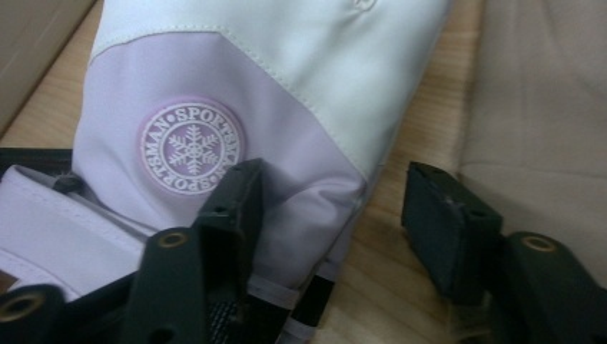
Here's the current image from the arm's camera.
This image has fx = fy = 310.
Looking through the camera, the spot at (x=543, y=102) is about 11.1 cm away.
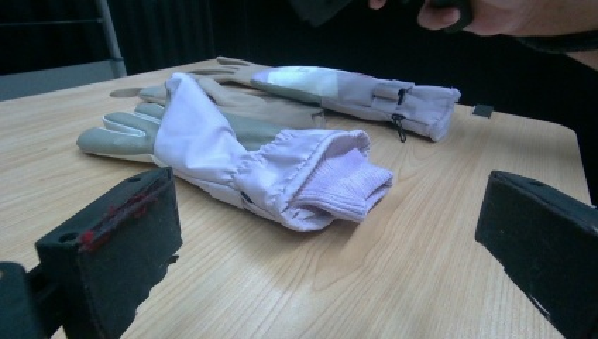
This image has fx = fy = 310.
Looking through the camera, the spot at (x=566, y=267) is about 6.3 cm away.
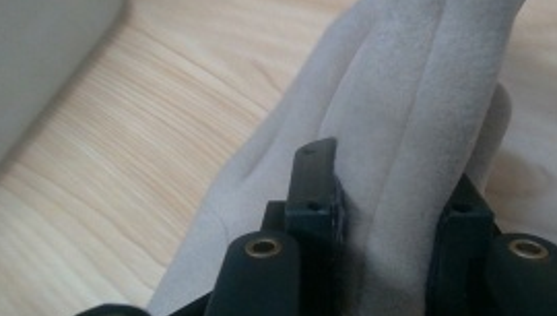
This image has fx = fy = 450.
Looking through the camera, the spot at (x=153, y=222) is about 20.3 cm away.
